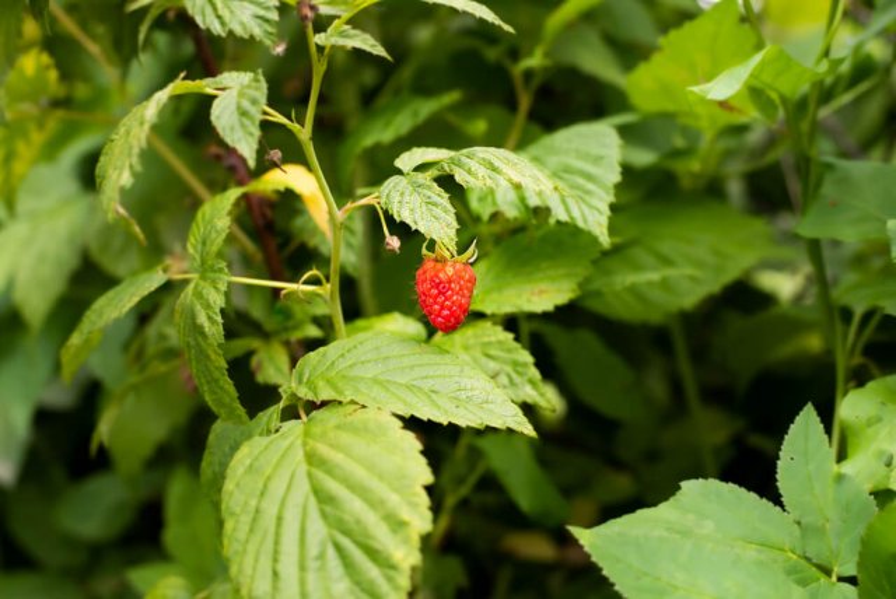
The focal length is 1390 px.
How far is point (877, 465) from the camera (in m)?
0.359
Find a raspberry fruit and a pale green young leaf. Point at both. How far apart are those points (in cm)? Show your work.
Raspberry fruit: at (445, 291), depth ≈ 35.5 cm
Pale green young leaf: at (406, 382), depth ≈ 34.4 cm
Gap in the image plane ≈ 2.5 cm
Depth gap = 35.5 - 34.4 = 1.1 cm
Distance = √(gap in the image plane² + depth gap²) = √(2.5² + 1.1²) = 2.7 cm
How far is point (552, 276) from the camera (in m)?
0.410
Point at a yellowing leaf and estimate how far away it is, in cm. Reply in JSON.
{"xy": [301, 189], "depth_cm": 40.5}
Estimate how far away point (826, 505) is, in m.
0.352
